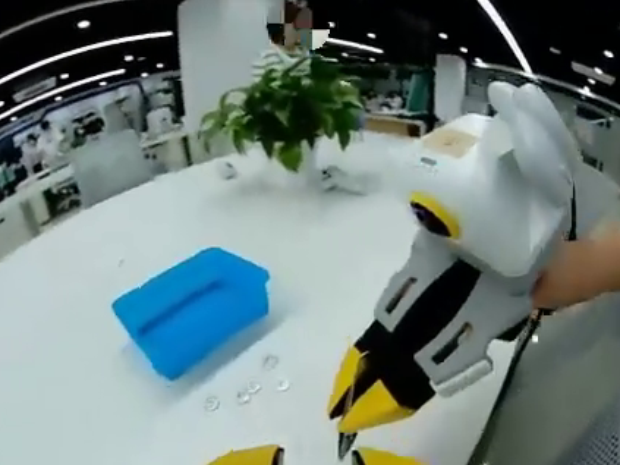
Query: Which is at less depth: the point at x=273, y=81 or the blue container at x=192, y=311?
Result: the blue container at x=192, y=311
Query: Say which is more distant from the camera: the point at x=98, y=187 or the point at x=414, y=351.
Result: the point at x=98, y=187
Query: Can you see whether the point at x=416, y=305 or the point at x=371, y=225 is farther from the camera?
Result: the point at x=371, y=225
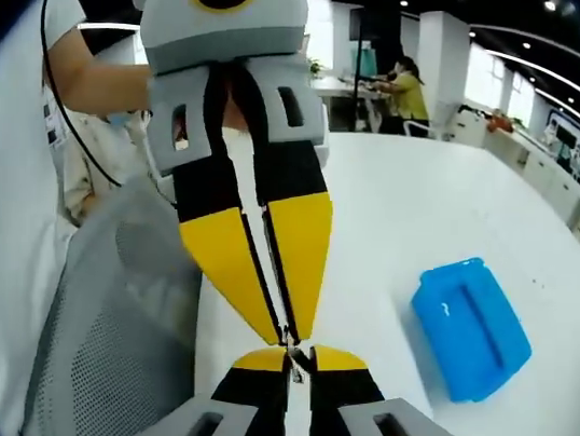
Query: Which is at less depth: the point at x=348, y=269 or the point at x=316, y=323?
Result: the point at x=316, y=323
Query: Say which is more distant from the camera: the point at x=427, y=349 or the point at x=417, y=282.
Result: the point at x=417, y=282
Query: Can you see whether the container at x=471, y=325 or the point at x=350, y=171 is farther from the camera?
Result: the point at x=350, y=171
